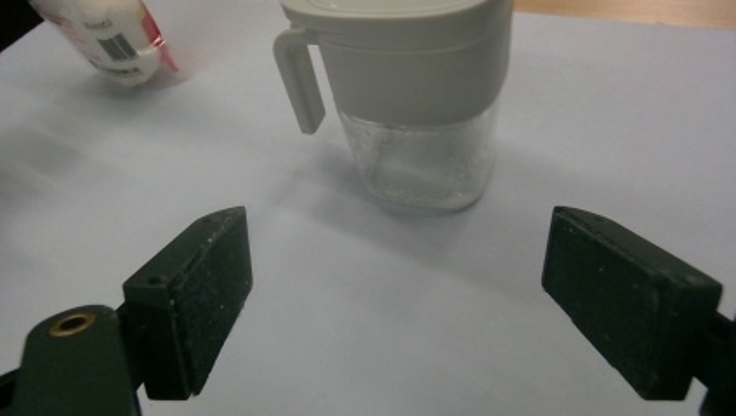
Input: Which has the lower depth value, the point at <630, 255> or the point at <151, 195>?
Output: the point at <630, 255>
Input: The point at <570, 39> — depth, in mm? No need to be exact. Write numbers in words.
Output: two hundred sixty-seven millimetres
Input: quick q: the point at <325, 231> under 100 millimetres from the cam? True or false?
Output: false
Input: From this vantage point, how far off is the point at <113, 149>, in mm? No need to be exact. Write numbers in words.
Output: three hundred four millimetres
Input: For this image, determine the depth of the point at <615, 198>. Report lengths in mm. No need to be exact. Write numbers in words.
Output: one hundred ninety-one millimetres
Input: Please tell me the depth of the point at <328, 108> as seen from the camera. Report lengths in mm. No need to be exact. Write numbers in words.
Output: two hundred seventy-eight millimetres
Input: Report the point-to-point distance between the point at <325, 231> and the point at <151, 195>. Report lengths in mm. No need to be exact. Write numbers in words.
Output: one hundred thirty-eight millimetres
